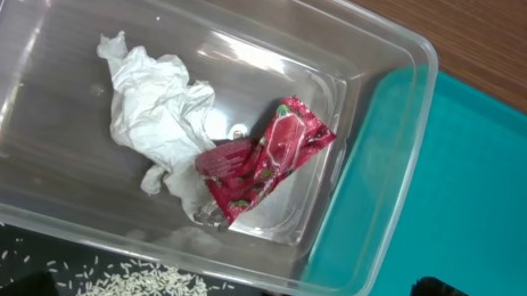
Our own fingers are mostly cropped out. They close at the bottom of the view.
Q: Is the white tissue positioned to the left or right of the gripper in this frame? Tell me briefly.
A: The white tissue lies to the gripper's left.
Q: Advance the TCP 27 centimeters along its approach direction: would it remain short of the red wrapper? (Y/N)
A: N.
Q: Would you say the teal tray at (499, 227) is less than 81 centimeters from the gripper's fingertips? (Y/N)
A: Y.
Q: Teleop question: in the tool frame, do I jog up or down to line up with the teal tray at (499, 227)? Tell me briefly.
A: It's down.
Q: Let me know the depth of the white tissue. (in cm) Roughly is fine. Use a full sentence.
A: The camera is separated from the white tissue by 26 centimeters.
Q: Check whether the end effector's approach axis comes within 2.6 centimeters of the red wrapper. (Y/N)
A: N.
